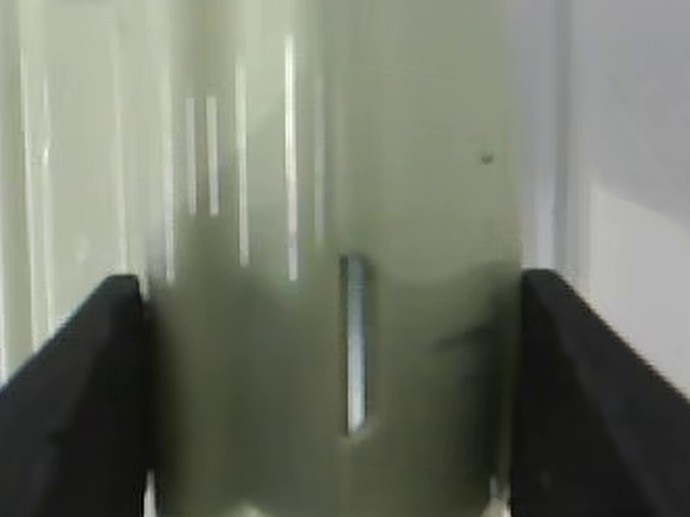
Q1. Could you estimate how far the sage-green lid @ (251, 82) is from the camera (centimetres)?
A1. 9.5 centimetres

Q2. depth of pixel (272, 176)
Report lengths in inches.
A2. 3.8 inches

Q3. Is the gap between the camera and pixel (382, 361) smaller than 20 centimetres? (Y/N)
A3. Y

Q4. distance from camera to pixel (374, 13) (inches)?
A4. 3.6 inches

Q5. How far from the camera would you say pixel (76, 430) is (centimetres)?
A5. 8.9 centimetres

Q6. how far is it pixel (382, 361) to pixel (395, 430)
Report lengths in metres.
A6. 0.007 metres

